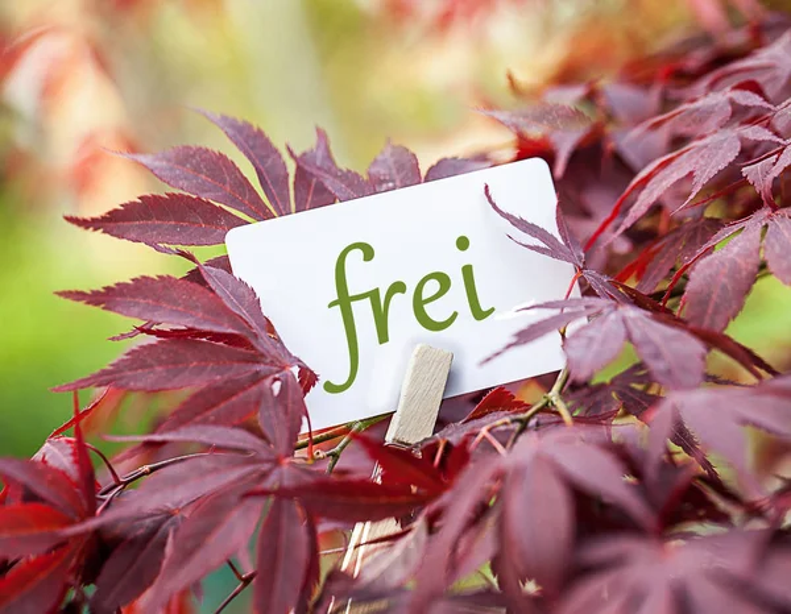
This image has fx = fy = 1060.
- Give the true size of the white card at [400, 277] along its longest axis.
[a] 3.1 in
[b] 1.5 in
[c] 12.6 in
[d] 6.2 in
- [a]
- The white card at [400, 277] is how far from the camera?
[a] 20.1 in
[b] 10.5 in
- [b]
